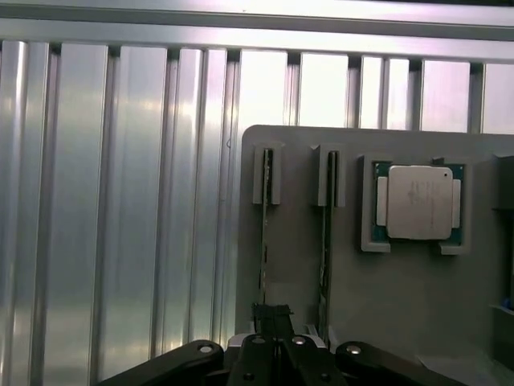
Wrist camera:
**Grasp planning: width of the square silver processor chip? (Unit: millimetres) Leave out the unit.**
38

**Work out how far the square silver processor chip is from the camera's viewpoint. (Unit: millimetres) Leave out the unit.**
182

